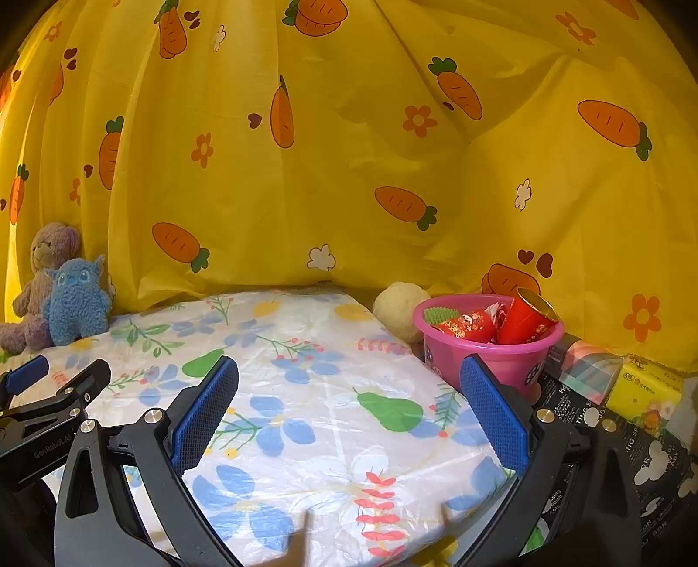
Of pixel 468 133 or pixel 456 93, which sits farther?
pixel 468 133

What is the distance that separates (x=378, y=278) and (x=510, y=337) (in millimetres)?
375

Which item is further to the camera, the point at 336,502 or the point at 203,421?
the point at 336,502

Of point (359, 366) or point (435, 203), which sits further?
point (435, 203)

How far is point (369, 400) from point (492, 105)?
621mm

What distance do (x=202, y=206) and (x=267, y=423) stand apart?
48.7cm

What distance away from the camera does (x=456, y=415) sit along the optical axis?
0.884ft

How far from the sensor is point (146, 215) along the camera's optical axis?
481 mm

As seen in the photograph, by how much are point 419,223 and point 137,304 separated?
717 mm

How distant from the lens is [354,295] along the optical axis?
2.180ft

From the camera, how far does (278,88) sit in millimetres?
408

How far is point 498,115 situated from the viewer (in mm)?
443

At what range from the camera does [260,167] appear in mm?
465

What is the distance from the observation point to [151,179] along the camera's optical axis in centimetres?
46.6

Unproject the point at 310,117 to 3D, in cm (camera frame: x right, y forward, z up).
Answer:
(-8.2, 52.4, 38.3)

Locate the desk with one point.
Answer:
(331, 436)

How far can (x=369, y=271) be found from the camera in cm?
64.1

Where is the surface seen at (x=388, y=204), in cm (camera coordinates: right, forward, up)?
(10.4, 64.2, 20.0)
